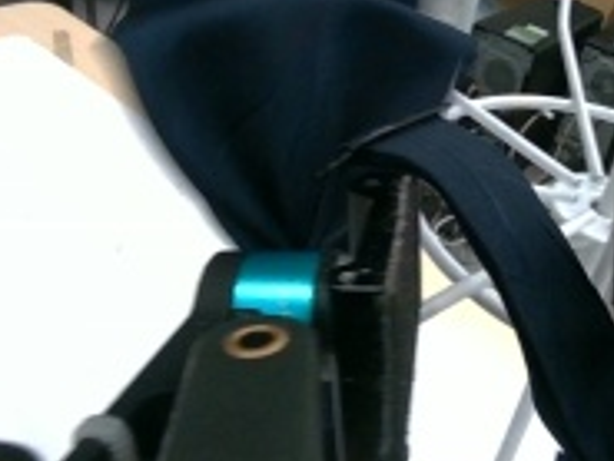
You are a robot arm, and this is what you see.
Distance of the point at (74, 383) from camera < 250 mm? no
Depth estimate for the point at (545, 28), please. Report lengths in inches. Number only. 60.2
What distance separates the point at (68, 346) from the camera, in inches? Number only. 15.0
